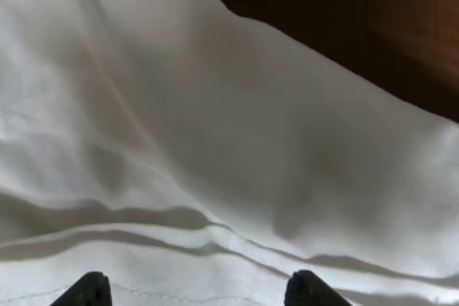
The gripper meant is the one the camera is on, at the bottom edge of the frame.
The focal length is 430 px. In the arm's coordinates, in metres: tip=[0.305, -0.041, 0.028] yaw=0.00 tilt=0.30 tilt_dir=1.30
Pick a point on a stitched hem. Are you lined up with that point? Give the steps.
Stitched hem: at (172, 292)
Where the gripper would land: (188, 235)
Error right in the picture ~ -0.005 m
Error up in the picture ~ -0.018 m
Picture right, in the arm's axes = (cos(yaw), sin(yaw)) = (cos(0.00), sin(0.00)) = (1.000, 0.000)
Picture up, in the arm's axes = (-sin(yaw), cos(yaw)) = (0.000, 1.000)
Move = error right * picture right + error up * picture up = -0.005 * (1.000, 0.000) + (-0.018) * (0.000, 1.000) = (-0.005, -0.018) m
New position = tip + move = (0.305, -0.041) + (-0.005, -0.018) = (0.300, -0.059) m
Length of the move = sqrt((-0.005)**2 + (-0.018)**2) = 0.019 m
Lined up (within 0.02 m)? 0.019 < 0.02, so yes
